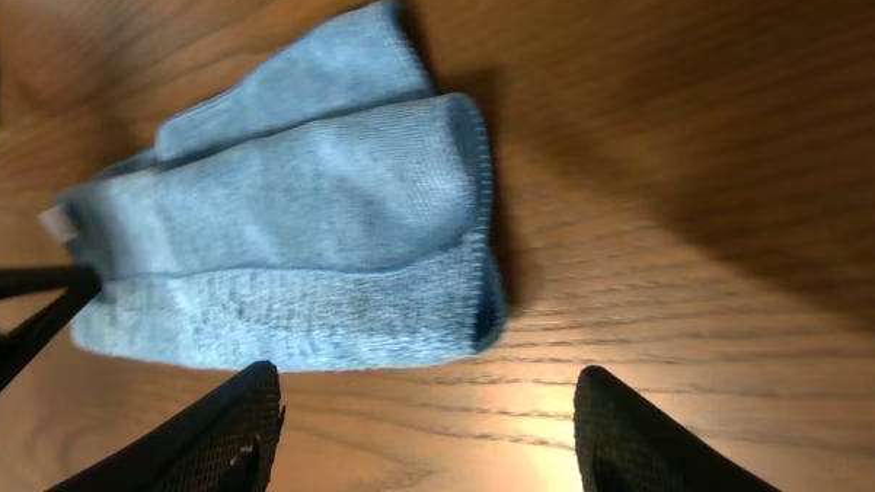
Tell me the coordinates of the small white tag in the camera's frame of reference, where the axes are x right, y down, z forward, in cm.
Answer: (-23.0, -0.4, 29.2)
